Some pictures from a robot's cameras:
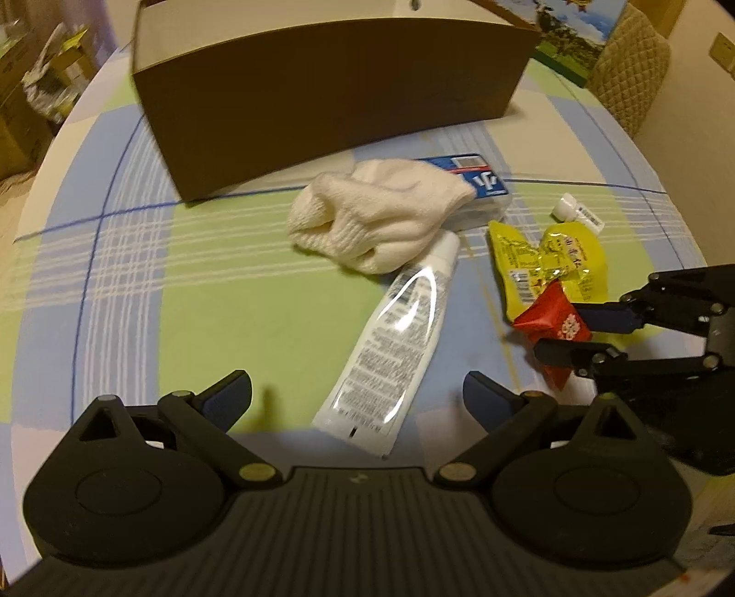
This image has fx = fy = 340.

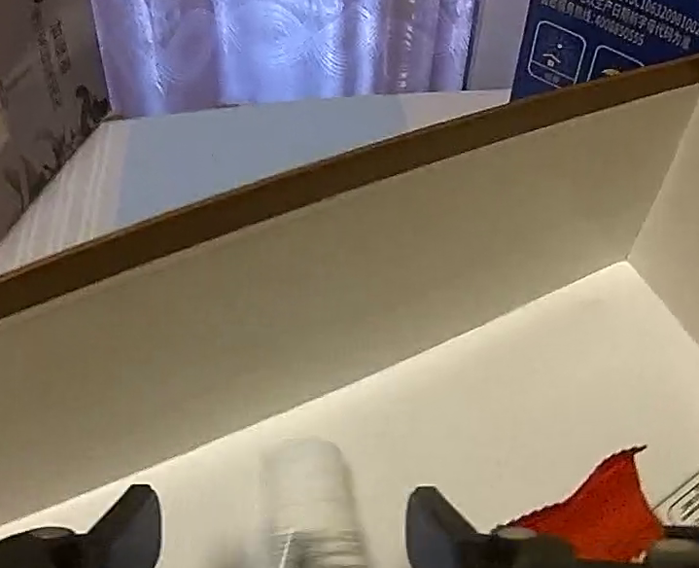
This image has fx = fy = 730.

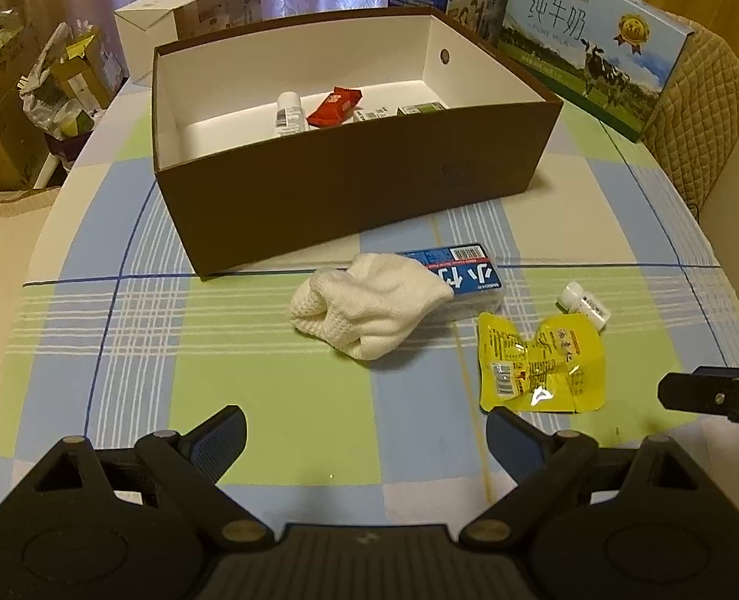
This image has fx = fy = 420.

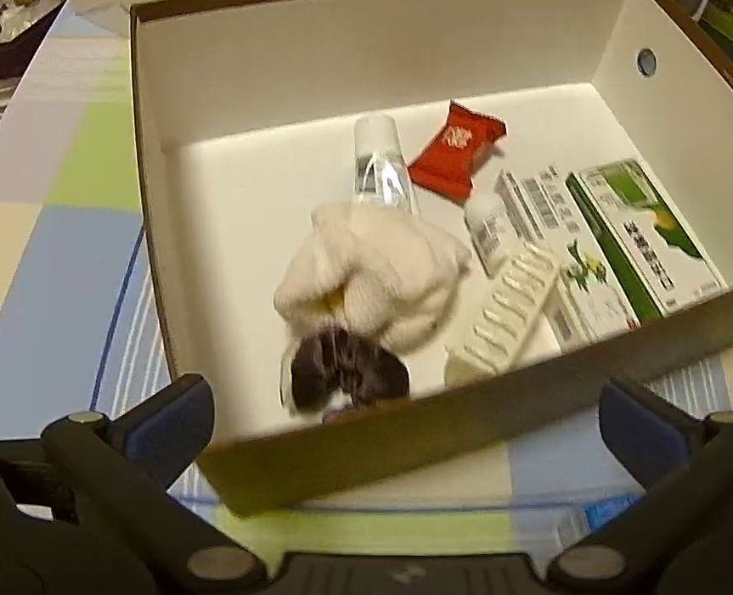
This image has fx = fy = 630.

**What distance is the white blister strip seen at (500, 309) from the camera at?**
31.2 centimetres.

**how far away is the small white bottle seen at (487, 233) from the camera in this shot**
36.0 centimetres.

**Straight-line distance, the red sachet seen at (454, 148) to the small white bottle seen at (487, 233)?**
6.6 centimetres.

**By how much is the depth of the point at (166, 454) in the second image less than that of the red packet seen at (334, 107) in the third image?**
19.5 centimetres.

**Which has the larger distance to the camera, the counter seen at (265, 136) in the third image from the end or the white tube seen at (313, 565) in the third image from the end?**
The counter.

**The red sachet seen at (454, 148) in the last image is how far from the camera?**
39.0 centimetres.

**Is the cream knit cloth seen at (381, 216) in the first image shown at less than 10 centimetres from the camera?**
No.

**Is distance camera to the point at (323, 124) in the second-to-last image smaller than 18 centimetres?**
No.

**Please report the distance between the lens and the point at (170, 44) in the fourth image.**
32.7 centimetres.

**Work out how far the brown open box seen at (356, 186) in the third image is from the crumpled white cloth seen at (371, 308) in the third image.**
11.1 centimetres.

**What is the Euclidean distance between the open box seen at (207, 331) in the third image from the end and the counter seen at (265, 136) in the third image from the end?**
18.4 centimetres.

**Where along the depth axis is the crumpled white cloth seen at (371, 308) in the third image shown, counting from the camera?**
25.7 centimetres.

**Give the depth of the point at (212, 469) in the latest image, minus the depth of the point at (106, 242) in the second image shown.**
4.4 centimetres.

